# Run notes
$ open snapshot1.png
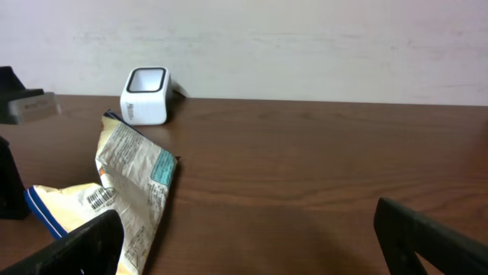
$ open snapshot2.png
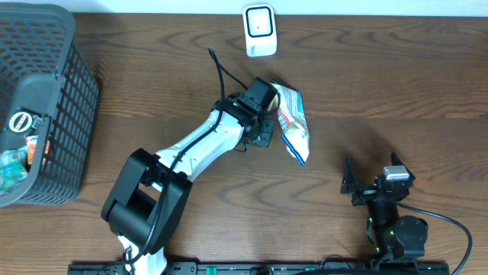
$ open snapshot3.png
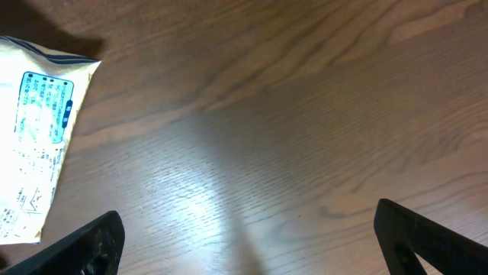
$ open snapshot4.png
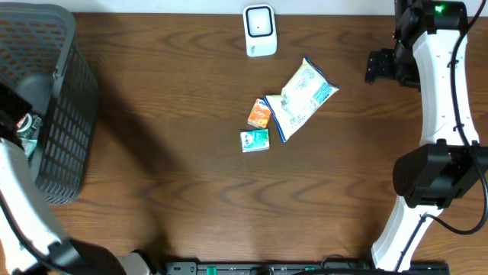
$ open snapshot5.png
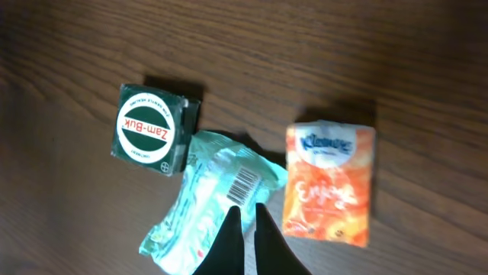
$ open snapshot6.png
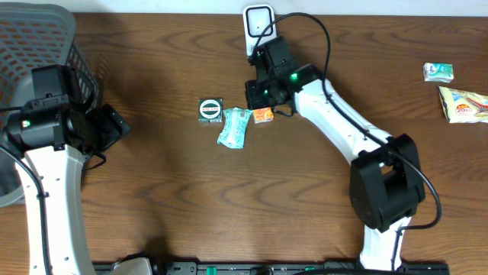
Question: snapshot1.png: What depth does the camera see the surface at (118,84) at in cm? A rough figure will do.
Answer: It's about 62 centimetres away.

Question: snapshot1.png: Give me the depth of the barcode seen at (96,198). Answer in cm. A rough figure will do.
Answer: It's 21 centimetres away.

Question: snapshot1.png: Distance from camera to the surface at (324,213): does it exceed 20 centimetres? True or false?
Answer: true

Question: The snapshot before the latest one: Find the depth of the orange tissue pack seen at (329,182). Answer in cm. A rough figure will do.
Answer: It's roughly 15 centimetres from the lens.

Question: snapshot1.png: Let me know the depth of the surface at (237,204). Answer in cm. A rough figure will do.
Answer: Somewhere near 32 centimetres.

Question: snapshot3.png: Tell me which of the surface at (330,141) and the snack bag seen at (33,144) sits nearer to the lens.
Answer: The snack bag seen at (33,144) is the nearer one.

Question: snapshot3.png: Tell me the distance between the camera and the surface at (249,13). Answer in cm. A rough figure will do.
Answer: Close to 24 centimetres.

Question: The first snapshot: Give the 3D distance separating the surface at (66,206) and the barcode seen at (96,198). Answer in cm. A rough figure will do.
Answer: It comes to 2 centimetres.

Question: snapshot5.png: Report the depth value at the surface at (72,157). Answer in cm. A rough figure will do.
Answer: Somewhere near 26 centimetres.

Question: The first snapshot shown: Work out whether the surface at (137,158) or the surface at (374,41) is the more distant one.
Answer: The surface at (374,41).

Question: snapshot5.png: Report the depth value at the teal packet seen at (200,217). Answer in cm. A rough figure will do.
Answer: About 17 centimetres from the camera.

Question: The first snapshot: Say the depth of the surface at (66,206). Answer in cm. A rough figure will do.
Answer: About 20 centimetres.

